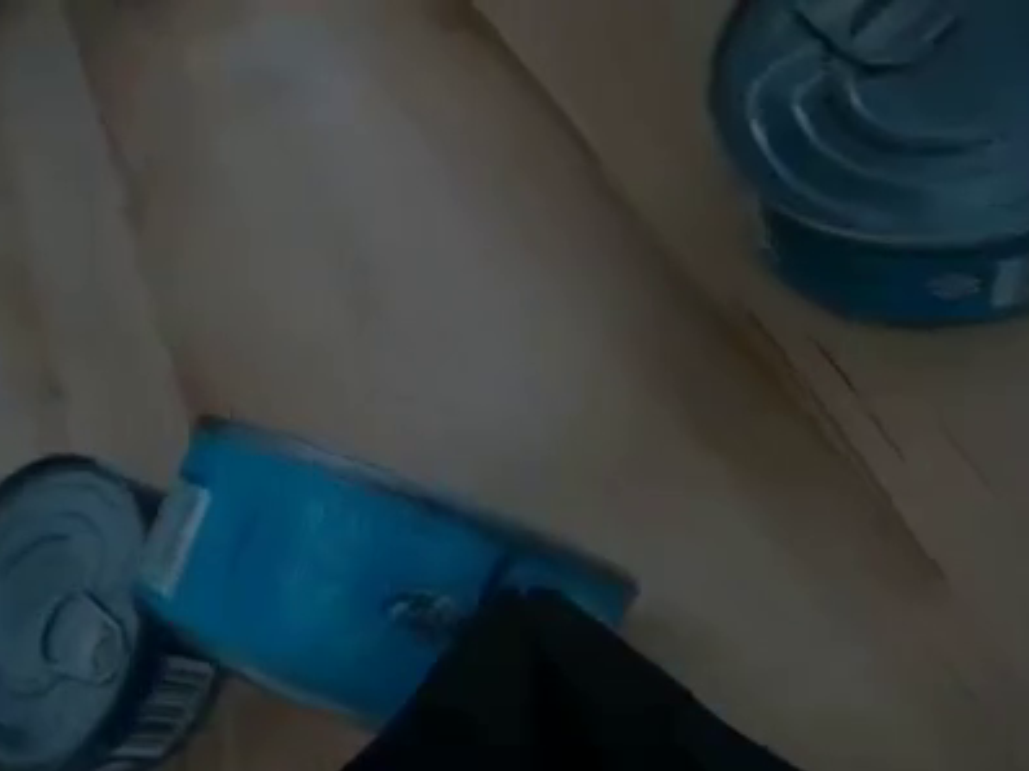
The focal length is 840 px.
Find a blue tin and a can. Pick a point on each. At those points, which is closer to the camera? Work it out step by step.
Blue tin: pixel (319, 570), depth: about 11.5 cm
Can: pixel (968, 138), depth: about 14.6 cm
Comparison: 11.5 < 14.6
Answer: blue tin
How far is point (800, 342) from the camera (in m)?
0.177
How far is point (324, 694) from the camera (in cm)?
11.5
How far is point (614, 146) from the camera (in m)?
0.215
